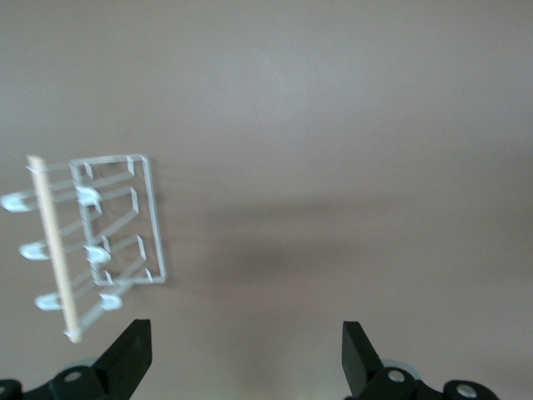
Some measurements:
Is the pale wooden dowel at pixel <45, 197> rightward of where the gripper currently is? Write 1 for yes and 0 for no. 0
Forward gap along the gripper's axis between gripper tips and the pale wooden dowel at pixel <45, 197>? 0.238 m
